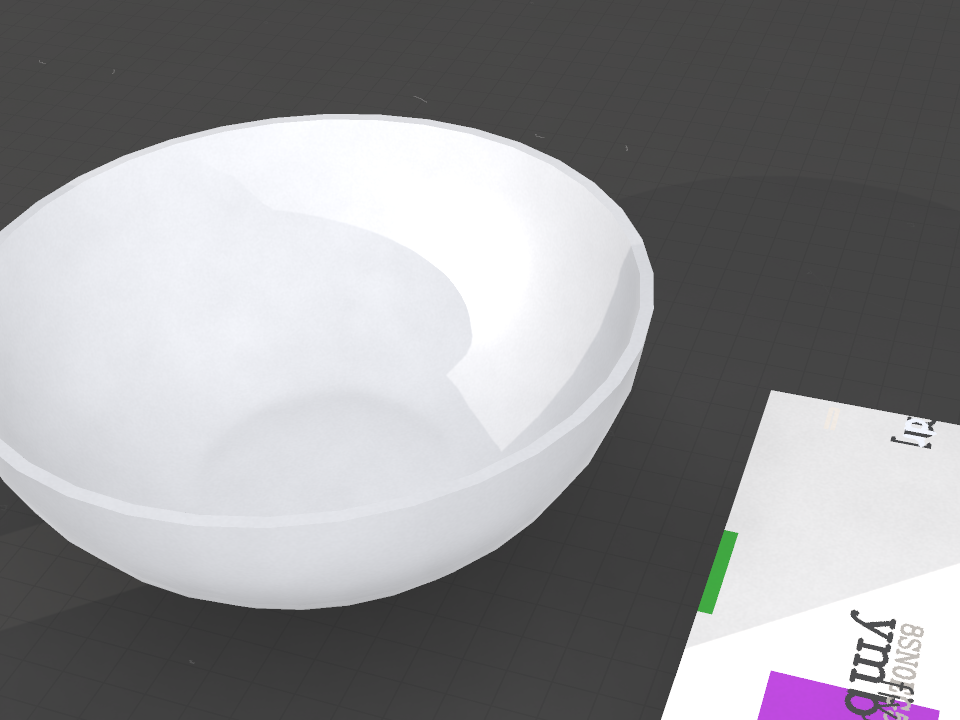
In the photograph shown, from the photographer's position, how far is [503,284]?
40.8 cm

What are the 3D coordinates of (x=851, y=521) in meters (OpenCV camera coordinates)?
(0.078, 0.034, 0.331)

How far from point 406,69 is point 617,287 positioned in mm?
220

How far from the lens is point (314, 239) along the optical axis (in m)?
0.423

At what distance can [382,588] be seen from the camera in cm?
31.9

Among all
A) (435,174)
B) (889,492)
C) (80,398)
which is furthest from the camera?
(435,174)

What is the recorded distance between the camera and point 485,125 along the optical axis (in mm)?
530

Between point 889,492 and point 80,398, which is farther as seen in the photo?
point 80,398

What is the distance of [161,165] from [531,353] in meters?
0.107

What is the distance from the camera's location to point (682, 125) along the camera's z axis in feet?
1.723

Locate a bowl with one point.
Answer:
(313,353)

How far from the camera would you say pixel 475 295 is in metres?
0.412

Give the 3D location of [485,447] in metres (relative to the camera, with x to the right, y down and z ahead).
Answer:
(0.001, 0.022, 0.389)

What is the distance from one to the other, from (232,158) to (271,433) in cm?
7.4

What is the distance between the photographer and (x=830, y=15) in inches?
23.10

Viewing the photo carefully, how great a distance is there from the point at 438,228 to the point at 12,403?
0.120 m

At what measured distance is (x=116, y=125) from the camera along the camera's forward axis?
1.767 ft

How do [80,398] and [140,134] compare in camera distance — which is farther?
[140,134]
